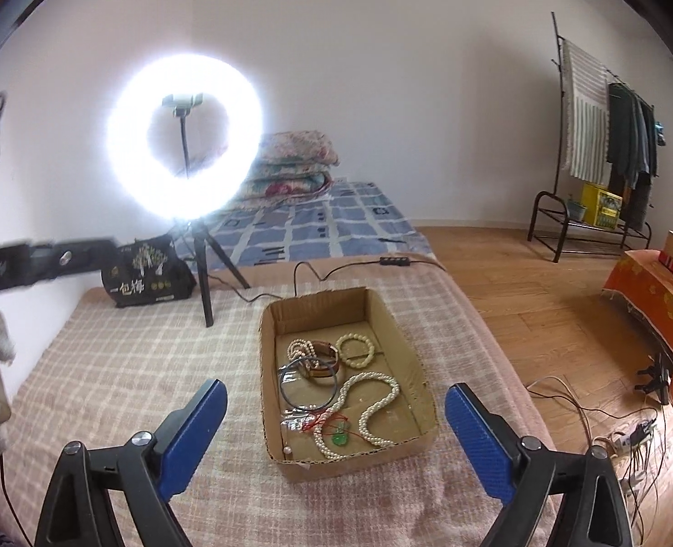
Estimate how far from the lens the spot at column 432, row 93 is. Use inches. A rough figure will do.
54 inches
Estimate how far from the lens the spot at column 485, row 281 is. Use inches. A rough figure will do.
47 inches
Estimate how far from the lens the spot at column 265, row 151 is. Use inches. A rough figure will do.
42 inches
